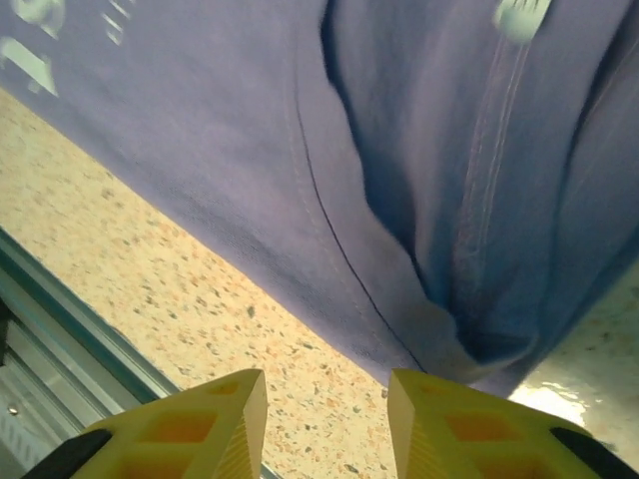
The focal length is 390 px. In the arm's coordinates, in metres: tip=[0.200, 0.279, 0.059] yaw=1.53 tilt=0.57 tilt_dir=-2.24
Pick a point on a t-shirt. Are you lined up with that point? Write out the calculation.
T-shirt: at (417, 174)
Going straight down, the gripper lands at: (379, 336)
Error right in the image ≈ 0.012 m
Error up in the image ≈ 0.052 m
Image right, in the arm's axes = (cos(yaw), sin(yaw)) = (cos(1.53), sin(1.53)) = (0.041, 0.999)
Image up, in the arm's axes = (-sin(yaw), cos(yaw)) = (-0.999, 0.041)
Move = error right × image right + error up × image up = 0.012 × (0.041, 0.999) + 0.052 × (-0.999, 0.041) = (-0.051, 0.014) m
New position = tip + move = (0.200, 0.279) + (-0.051, 0.014) = (0.149, 0.293) m
Length of the move = √((-0.051)² + 0.014²) = 0.053 m
Lined up (within 0.02 m)? 0.053 ≥ 0.02, so no
